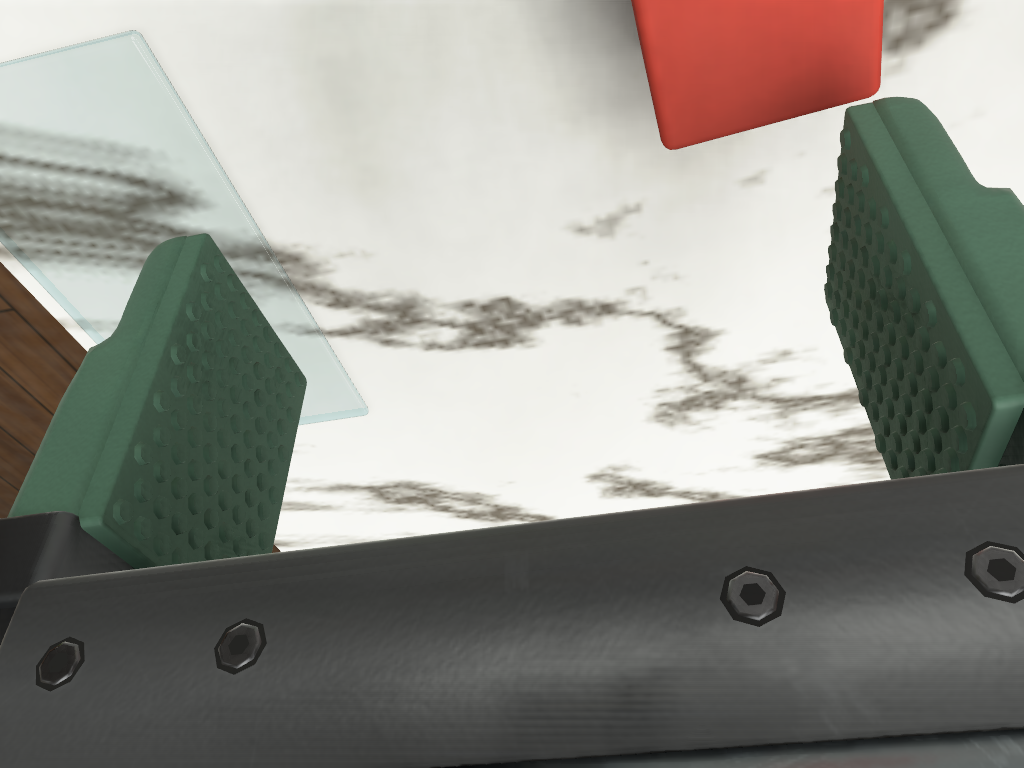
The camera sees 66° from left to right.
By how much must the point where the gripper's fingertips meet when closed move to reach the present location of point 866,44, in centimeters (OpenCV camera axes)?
(4.9, -3.0, -1.5)

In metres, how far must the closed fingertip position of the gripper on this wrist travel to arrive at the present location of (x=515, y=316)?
0.077

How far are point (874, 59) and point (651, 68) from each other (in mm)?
33

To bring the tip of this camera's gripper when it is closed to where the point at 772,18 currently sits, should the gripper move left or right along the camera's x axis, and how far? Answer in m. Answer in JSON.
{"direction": "right", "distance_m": 0.034}

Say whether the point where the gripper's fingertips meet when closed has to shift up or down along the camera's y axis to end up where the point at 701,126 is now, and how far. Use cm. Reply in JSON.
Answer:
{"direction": "up", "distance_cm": 2.2}

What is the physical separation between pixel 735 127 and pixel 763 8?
19mm

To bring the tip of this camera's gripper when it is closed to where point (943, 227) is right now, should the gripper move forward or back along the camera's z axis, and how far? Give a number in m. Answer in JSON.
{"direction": "back", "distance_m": 0.041}

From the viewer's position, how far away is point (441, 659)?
0.064m

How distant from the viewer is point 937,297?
85mm

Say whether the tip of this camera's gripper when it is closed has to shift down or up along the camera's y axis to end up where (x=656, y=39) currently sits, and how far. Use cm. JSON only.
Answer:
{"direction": "up", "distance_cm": 3.1}

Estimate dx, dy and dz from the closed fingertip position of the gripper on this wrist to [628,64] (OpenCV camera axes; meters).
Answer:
(0.020, -0.043, 0.024)

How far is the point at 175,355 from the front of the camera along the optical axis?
10.9 cm

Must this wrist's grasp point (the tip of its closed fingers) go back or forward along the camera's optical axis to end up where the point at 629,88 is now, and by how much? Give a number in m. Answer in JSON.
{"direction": "forward", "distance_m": 0.027}

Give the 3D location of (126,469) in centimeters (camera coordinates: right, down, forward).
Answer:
(-4.7, 1.0, 9.7)

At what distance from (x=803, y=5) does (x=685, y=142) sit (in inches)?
1.01

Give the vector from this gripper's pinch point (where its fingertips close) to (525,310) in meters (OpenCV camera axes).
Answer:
(0.000, 0.000, 0.076)

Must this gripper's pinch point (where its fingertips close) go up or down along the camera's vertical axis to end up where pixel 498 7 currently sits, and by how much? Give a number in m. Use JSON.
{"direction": "up", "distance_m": 0.050}

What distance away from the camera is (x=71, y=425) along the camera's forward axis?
3.97 inches

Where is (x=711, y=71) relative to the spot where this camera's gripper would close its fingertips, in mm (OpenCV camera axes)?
(27, -27, -11)

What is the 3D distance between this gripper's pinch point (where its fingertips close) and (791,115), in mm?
47
